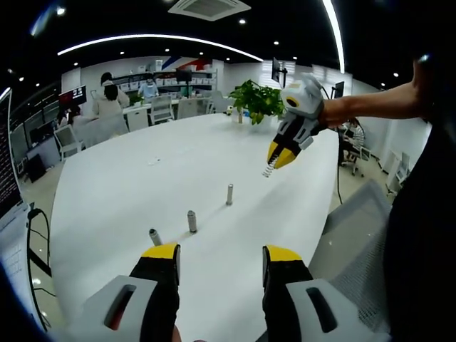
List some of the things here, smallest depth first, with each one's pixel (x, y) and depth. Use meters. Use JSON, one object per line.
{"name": "silver metal cylinder", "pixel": [153, 234], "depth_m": 0.219}
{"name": "silver metal cylinder", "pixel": [191, 214], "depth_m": 0.268}
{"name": "green potted plant", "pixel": [260, 101], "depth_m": 0.770}
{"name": "black computer monitor", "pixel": [276, 65], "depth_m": 1.638}
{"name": "black computer monitor", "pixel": [338, 87], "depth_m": 1.785}
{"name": "white office chair", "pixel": [220, 104], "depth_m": 1.813}
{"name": "white office chair", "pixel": [137, 120], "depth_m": 2.381}
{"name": "white office chair", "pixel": [161, 110], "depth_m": 2.684}
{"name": "green potted plant", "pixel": [135, 97], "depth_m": 2.711}
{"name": "black computer monitor", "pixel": [182, 75], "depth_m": 3.384}

